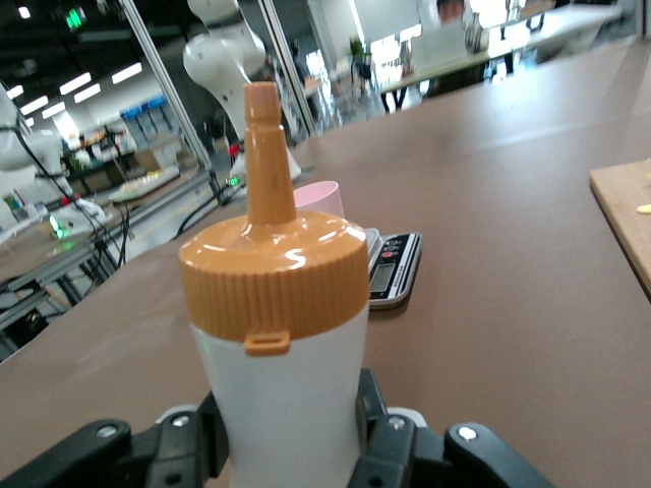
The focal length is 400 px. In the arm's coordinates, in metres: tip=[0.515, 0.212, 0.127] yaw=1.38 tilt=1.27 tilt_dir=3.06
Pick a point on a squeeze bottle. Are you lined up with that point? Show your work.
Squeeze bottle: pixel (279, 345)
Where the gripper would land, going straight down: below the image
Gap right in the image: about 0.023 m
Gap up in the image: about -0.057 m, after correcting for the viewing angle (in raw pixels, the point is above the landing spot)
Image right, in the arm's axes = (cos(yaw), sin(yaw)) = (cos(1.38), sin(1.38)) = (0.190, 0.982)
Image up, in the arm's axes = (-sin(yaw), cos(yaw)) = (-0.982, 0.190)
Move = gap right * image right + gap up * image up = 0.023 * (0.190, 0.982) + (-0.057) * (-0.982, 0.190) = (0.060, 0.012) m
New position = tip + move = (0.515, 0.212) + (0.060, 0.012) = (0.575, 0.224) m
Length of the move = sqrt(0.060^2 + 0.012^2) = 0.061 m
Lined up (within 0.02 m)? 0.061 >= 0.02, so no
